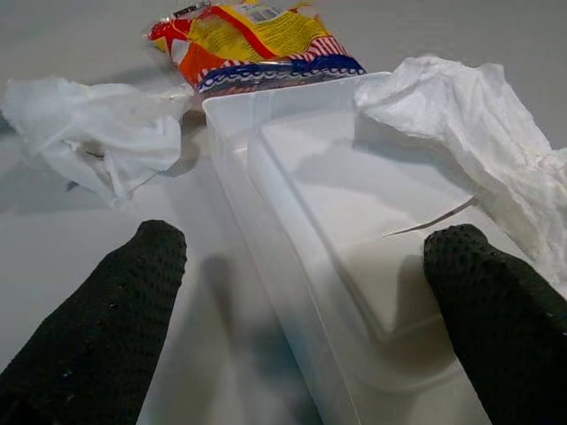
**Range to the spot at pixel (245, 212)?**
139 millimeters

**Is the spot at pixel (521, 212) more than 62 millimeters from where the picture was taken?**
yes

**How far back is the spot at pixel (417, 175) relative to the spot at pixel (67, 316), as seen by the camera?**
62 millimeters

**Which object has the greater depth, the spot at pixel (280, 298) or the spot at pixel (232, 112)?**
the spot at pixel (232, 112)

